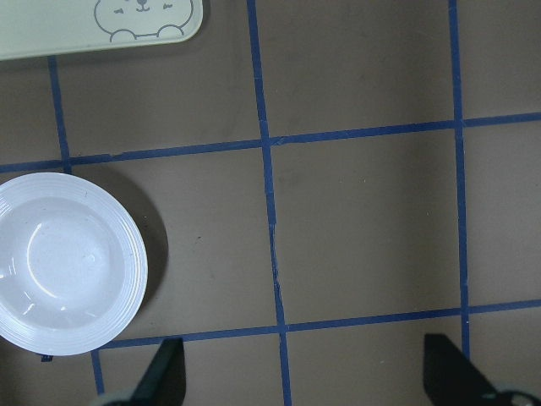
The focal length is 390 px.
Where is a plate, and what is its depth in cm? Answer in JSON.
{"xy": [73, 270], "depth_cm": 49.1}
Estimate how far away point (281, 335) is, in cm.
51.0
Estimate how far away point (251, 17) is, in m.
0.466
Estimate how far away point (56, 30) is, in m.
0.460
